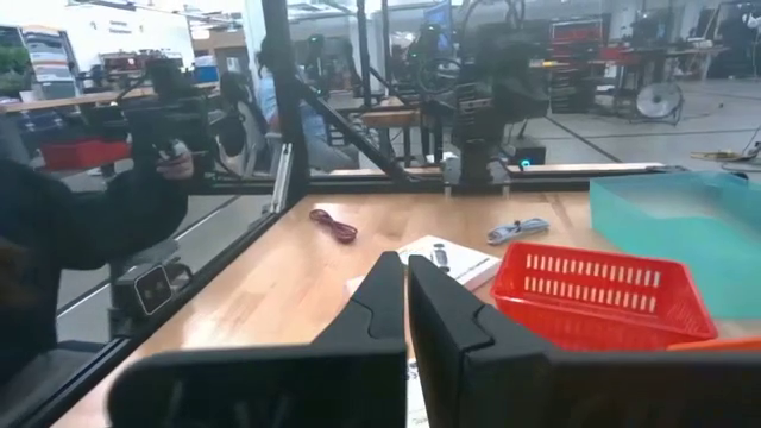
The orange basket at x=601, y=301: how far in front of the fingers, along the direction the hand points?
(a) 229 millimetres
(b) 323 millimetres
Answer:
a
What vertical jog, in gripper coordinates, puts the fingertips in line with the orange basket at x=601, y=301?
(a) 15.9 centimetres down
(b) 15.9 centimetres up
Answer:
a
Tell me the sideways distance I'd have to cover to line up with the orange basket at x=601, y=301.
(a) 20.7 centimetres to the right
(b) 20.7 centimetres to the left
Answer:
a
